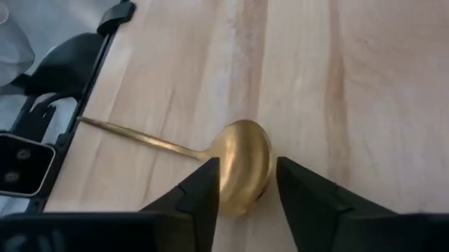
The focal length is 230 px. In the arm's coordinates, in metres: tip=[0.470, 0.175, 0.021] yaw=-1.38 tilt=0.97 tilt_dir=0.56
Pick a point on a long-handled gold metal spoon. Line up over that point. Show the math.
Long-handled gold metal spoon: pixel (239, 166)
Going straight down, the gripper lands at: (247, 165)
Gap right in the image ≈ -0.003 m
Gap up in the image ≈ 0.000 m
Image right, in the arm's axes = (cos(yaw), sin(yaw)) = (cos(-1.38), sin(-1.38)) = (0.190, -0.982)
Image up, in the arm's axes = (-sin(yaw), cos(yaw)) = (0.982, 0.190)
Move = gap right * image right + gap up * image up = -0.003 * (0.190, -0.982) + 0.000 * (0.982, 0.190) = (-0.001, 0.003) m
New position = tip + move = (0.470, 0.175) + (-0.001, 0.003) = (0.469, 0.178) m
Length of the move = sqrt((-0.001)^2 + 0.003^2) = 0.003 m
Lined up already (within 0.02 m)? 0.003 < 0.02, so yes
